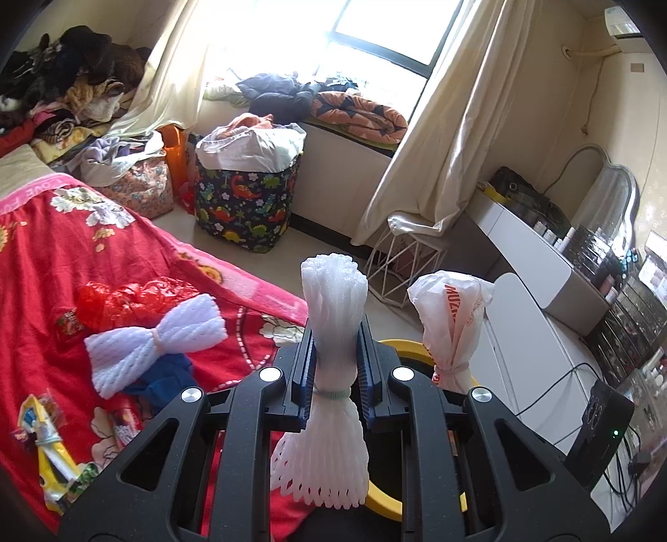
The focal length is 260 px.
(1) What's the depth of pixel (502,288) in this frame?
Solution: 71.3 centimetres
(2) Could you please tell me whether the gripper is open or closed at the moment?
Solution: The gripper is mostly closed, with its jaws around a bundle of white netting.
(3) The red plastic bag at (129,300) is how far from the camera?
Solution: 20.4 centimetres
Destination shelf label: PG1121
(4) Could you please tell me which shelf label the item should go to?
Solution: Shelf label PG1121
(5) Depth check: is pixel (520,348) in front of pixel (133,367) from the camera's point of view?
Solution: No
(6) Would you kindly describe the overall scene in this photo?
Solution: This is a cluttered bedroom with a bed on the left, a bright window with pale curtains at the back, and a white vanity with a mirror on the right. Clothes and fabric are piled around the room, some of them in large bags. Two black gripper jaws reach in from the bottom of the view.
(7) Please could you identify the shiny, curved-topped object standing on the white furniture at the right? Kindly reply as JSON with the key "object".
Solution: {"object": "mirror"}
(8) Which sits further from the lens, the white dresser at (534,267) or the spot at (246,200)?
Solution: The spot at (246,200)
